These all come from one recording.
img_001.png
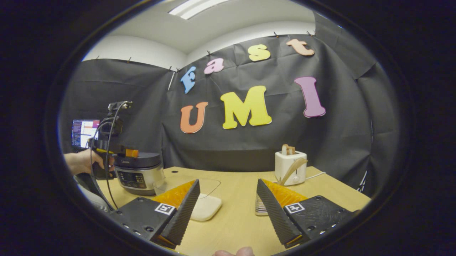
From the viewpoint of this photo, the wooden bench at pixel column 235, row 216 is 27.8 centimetres away.
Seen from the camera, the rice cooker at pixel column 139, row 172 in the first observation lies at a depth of 36.2 centimetres.
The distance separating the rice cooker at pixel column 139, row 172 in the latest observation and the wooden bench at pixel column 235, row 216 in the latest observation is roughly 40.8 centimetres.
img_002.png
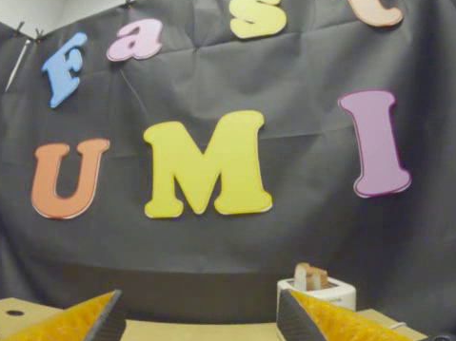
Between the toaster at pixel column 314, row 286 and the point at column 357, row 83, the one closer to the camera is the toaster at pixel column 314, row 286.
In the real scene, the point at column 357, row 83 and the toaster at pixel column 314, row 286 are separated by 59.2 centimetres, point to point.
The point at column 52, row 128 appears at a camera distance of 102.6 centimetres.
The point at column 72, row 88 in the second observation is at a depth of 105.5 centimetres.
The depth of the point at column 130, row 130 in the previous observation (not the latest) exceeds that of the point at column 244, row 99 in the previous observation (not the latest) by 16.2 centimetres.
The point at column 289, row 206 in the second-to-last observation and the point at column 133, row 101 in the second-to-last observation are 153.5 centimetres apart.
